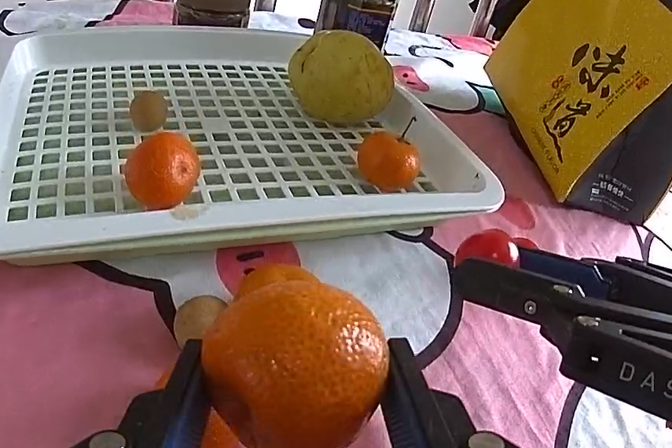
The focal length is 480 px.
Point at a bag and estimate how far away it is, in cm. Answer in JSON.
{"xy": [609, 74], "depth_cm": 32.1}
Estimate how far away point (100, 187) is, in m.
0.24
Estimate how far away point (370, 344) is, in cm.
10.3
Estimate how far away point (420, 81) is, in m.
0.50
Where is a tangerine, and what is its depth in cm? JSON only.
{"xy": [295, 361], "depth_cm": 9.2}
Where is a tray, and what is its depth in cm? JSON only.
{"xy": [33, 191], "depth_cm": 23.0}
